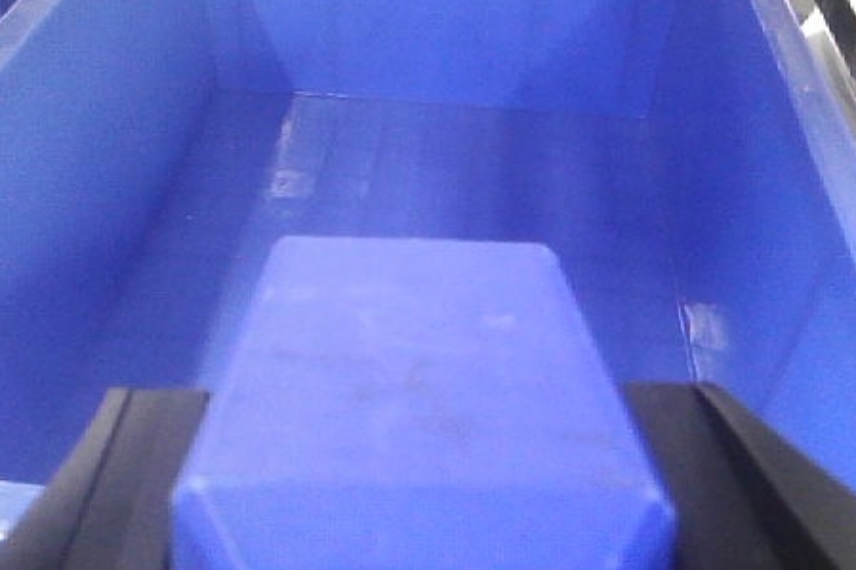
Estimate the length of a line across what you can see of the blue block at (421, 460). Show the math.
Physical size: about 3.6 cm
Endpoints: (189, 460), (647, 460)
Size in pixels = 647 - 189 = 458 px
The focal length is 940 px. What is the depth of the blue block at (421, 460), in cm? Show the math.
Distance = focal length * physical size / size in pixels = 940 * 3.6 / 458 = 7.4 cm
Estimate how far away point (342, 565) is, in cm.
6.7
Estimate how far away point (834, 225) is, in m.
0.333
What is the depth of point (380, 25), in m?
0.650
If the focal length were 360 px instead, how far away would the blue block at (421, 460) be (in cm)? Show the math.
Distance = focal length * physical size / size in pixels = 360 * 3.6 / 458 = 2.8 cm
